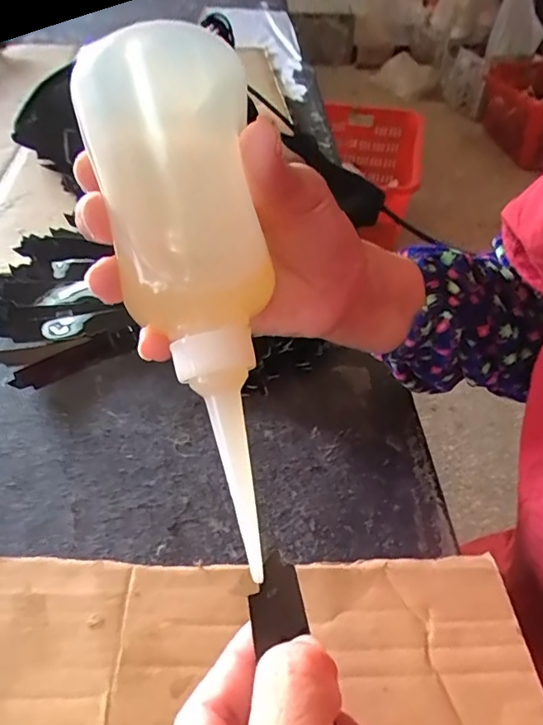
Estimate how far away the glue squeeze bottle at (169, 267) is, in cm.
19.0
